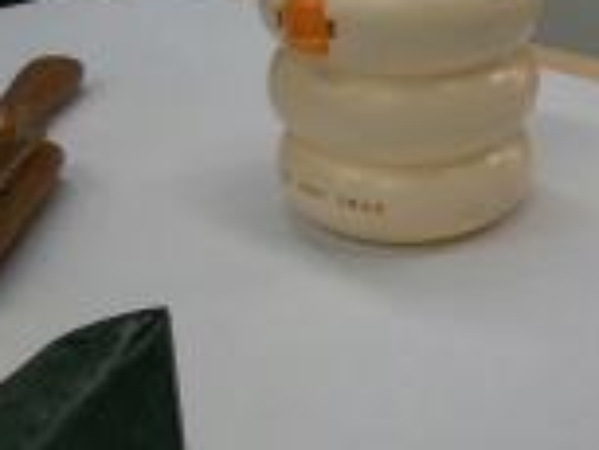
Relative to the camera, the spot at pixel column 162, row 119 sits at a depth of 45.7 cm.
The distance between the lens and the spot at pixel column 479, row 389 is 24.5 cm.
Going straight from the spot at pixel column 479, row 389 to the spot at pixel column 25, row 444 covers 19.2 cm.
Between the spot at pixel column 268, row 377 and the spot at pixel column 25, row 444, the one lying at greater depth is the spot at pixel column 268, row 377.
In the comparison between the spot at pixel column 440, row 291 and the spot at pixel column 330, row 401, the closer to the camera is the spot at pixel column 330, row 401.
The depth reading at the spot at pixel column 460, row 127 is 29.6 cm.
